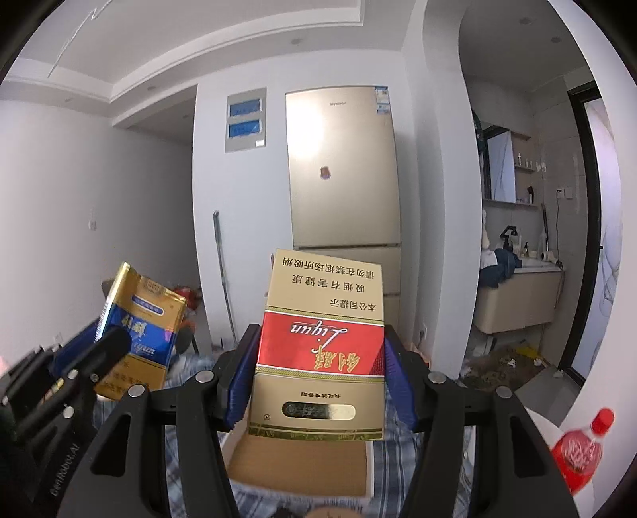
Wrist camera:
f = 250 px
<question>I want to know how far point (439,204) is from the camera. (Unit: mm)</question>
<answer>1191 mm</answer>
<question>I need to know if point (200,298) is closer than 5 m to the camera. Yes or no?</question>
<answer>yes</answer>
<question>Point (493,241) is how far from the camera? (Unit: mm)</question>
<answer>1482 mm</answer>
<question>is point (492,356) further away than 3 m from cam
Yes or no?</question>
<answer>no</answer>
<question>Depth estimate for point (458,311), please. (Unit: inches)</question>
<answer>48.1 in</answer>
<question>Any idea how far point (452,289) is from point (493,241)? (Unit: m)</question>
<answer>0.703 m</answer>
